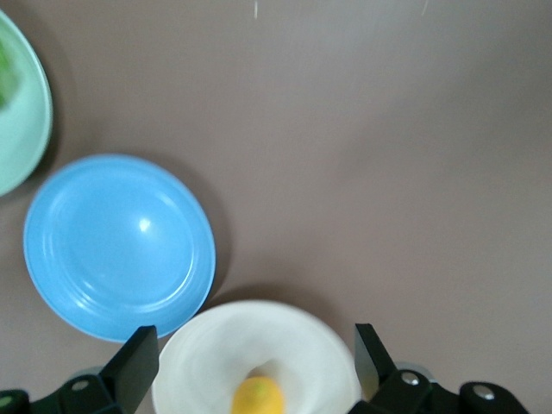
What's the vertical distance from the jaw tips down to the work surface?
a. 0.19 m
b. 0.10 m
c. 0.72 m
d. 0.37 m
a. 0.19 m

